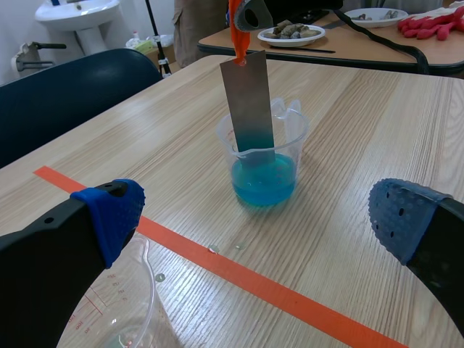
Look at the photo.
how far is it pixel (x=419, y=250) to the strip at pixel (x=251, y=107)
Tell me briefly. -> ~20.8 centimetres
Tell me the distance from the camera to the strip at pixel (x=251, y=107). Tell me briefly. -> Approximately 26.7 centimetres.
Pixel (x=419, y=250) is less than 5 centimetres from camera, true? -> No.
